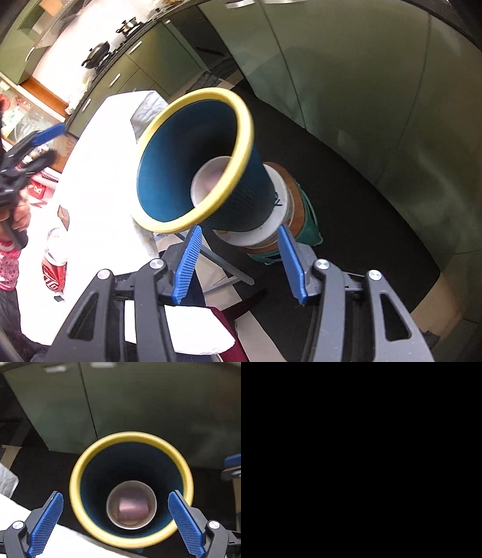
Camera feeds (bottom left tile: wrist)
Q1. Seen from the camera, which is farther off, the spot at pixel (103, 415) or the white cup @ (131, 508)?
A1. The spot at pixel (103, 415) is more distant.

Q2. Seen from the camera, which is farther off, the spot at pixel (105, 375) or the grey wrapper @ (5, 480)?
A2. The spot at pixel (105, 375) is more distant.

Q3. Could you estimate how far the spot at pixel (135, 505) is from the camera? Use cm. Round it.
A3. The camera is 42 cm from the spot at pixel (135, 505).

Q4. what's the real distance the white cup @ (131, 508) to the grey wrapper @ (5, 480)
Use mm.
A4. Somewhere around 410 mm.

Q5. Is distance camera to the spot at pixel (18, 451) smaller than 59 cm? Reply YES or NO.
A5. NO

